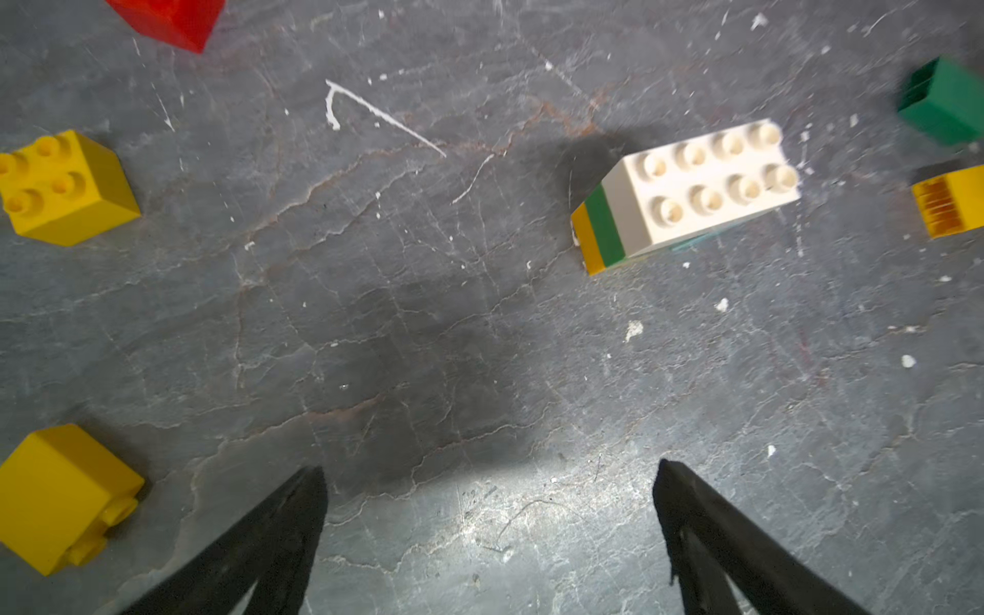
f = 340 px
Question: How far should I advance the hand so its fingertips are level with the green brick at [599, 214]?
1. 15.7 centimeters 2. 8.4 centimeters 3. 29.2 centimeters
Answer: 2

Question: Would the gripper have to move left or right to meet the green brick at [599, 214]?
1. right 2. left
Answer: 1

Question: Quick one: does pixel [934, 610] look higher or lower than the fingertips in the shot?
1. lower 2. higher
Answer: 1

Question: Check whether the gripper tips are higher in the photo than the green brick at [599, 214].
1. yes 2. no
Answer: 2

